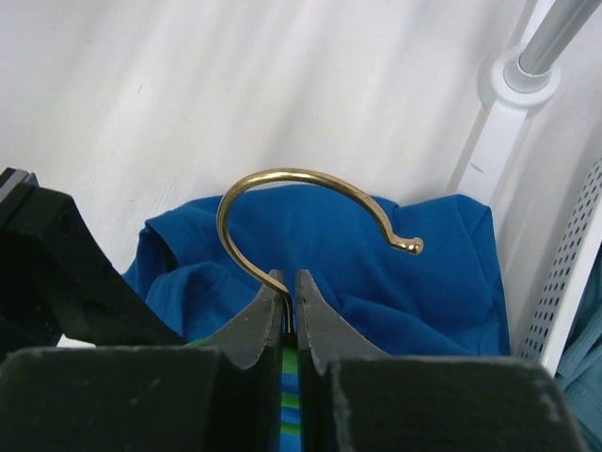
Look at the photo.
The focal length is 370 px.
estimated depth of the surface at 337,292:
30.9 centimetres.
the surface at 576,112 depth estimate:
32.2 centimetres.
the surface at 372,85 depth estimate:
35.0 centimetres.
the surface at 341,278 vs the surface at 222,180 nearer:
The surface at 341,278.
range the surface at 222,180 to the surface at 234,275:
10.0 centimetres.
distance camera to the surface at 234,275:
31.0 centimetres.
